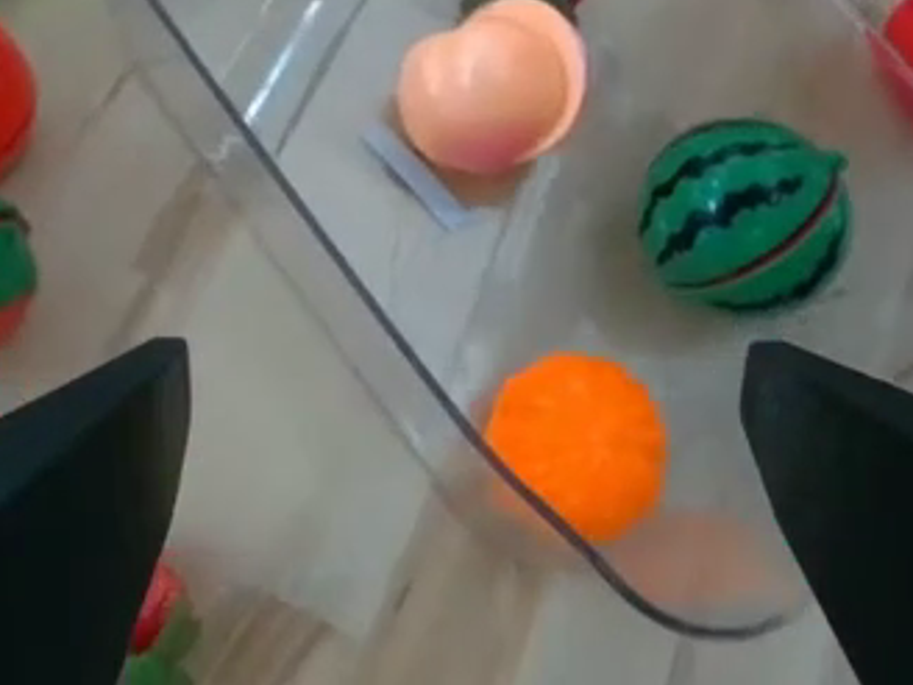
From the camera's view, the space between the watermelon at pixel <744, 213> and the orange at pixel <577, 446> lies on which side of the watermelon at pixel <744, 213>, right or left?

Left.

If some code reports x(the orange at pixel <577, 446>) < x(the watermelon at pixel <744, 213>) for this photo, which way across the image, right or left, does its x-axis run?

Right.

Starting a slow downward pan at the top of the picture, which would a viewer see before the other: the orange at pixel <577, 446> or the watermelon at pixel <744, 213>?

The watermelon.

